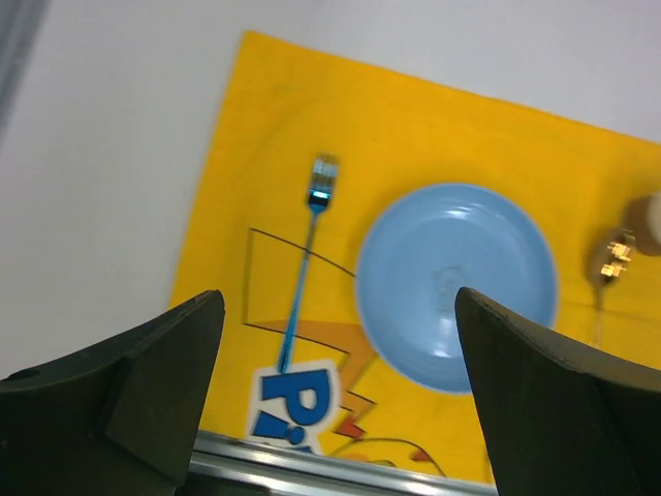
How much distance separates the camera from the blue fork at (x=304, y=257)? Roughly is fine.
16 inches.
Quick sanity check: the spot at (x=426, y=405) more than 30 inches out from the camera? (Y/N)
N.
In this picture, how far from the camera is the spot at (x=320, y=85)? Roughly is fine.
16 inches.
